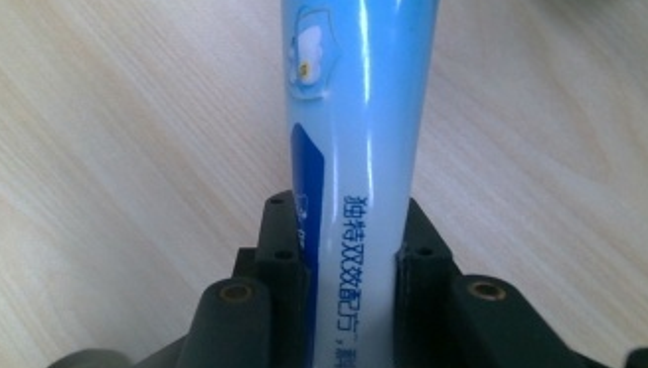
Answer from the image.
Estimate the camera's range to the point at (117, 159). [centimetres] ~15.3 centimetres.
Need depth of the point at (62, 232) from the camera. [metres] ~0.151 metres.
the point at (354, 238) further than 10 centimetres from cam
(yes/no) No.
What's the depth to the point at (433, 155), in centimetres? ~15.4 centimetres.
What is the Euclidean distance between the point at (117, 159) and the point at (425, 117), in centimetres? ~11.2 centimetres.
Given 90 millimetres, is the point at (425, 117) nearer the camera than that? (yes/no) No.
